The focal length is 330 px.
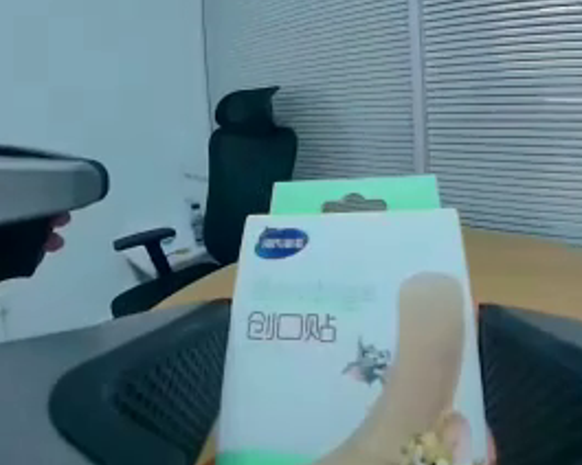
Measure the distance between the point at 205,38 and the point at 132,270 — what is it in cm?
126.7

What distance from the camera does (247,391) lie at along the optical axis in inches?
3.67

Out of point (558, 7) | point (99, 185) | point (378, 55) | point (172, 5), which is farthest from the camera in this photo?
point (172, 5)

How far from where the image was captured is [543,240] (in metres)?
0.687

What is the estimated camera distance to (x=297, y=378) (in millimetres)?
89

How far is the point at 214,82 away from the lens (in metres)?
1.538

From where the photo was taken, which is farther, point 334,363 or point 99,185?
point 99,185

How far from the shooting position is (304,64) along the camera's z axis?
113.1 centimetres

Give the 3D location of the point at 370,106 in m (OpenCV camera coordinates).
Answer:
(0.253, -0.411, 1.008)

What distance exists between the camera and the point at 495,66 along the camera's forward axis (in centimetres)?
68.3

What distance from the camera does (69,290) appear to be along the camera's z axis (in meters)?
1.597

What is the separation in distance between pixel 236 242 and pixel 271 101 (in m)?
0.553

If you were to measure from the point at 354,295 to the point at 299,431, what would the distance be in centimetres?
3.9

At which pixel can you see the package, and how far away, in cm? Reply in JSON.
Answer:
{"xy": [352, 373], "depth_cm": 8.7}

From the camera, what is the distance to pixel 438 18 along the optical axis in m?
0.733

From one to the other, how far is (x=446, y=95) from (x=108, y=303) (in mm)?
1861

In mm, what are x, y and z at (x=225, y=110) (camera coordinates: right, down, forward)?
(-279, -477, 1288)

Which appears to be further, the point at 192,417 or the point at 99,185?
the point at 99,185
